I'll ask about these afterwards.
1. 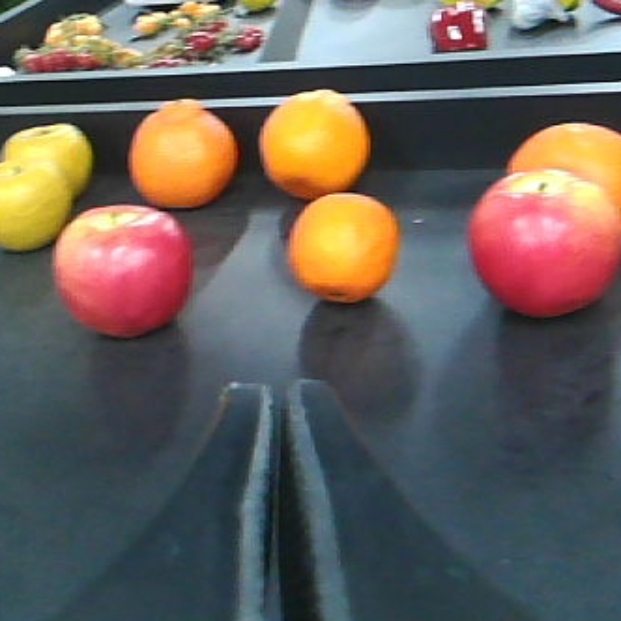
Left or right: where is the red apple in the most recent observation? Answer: Left
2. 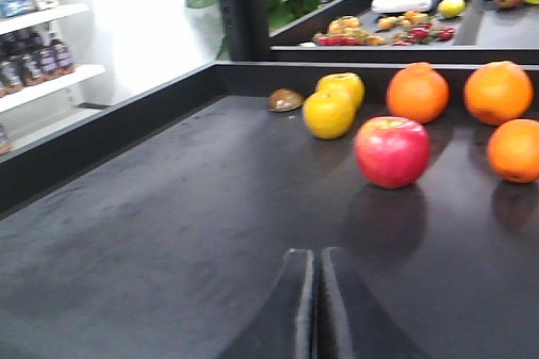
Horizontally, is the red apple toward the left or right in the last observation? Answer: Right
